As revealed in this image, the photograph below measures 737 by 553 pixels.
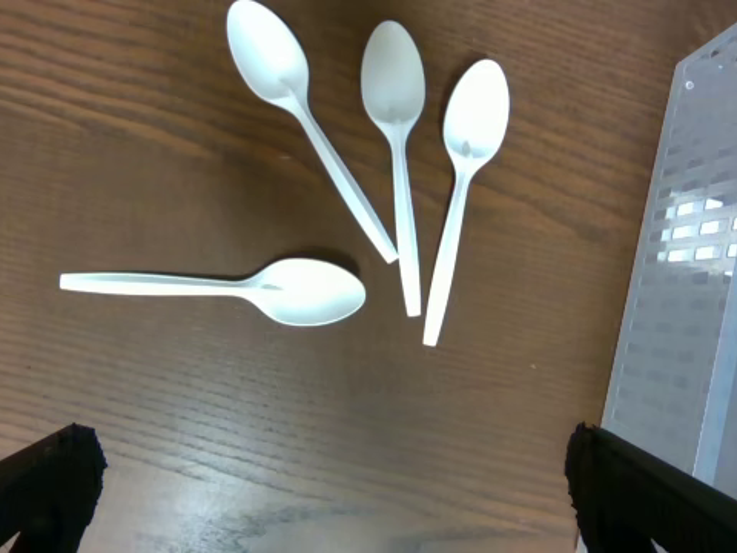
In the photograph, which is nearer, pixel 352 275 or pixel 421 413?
pixel 352 275

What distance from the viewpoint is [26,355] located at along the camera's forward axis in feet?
0.850

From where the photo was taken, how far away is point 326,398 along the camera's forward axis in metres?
0.288

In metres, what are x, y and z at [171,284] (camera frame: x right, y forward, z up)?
(-0.111, 0.272, -0.005)

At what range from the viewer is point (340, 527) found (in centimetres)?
28.8

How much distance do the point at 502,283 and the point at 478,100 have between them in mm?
109

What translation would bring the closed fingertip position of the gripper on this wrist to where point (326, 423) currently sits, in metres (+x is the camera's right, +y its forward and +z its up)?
(-0.016, 0.193, -0.051)

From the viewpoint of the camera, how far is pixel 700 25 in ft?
1.106

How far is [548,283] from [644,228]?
0.070 metres

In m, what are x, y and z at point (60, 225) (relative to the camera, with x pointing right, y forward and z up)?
(-0.171, 0.264, 0.029)

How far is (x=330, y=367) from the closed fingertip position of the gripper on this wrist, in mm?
196

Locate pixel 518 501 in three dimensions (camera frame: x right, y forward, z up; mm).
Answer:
(90, 308, -136)

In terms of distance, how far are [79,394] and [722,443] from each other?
0.390 meters

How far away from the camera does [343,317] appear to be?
0.919 feet

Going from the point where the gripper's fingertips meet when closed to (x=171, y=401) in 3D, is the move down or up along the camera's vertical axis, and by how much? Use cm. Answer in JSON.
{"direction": "down", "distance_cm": 3.7}

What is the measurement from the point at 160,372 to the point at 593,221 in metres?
0.275

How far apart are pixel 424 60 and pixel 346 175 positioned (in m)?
0.087

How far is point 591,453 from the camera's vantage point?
0.090m

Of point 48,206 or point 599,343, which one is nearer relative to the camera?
point 48,206

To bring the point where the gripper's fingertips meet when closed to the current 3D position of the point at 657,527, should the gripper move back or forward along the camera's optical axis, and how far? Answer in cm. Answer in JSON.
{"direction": "back", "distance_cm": 2.1}

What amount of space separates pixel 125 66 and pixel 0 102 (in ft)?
0.232

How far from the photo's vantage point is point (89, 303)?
26.6 cm

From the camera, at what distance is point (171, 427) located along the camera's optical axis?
27.2 cm

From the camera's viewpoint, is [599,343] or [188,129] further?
[599,343]

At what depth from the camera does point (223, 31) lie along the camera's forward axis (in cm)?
28.2
